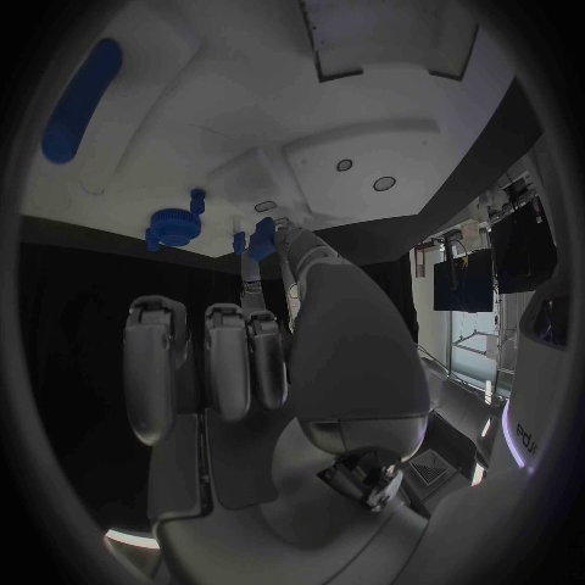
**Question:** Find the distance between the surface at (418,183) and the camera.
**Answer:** 0.12 m.

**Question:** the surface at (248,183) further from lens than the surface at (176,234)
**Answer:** No.

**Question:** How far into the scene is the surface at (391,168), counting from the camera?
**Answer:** 0.11 m.

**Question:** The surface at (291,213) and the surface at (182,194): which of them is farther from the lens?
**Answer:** The surface at (291,213).

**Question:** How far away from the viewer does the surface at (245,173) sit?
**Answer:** 0.11 m.

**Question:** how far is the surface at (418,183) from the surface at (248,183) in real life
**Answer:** 0.17 m.

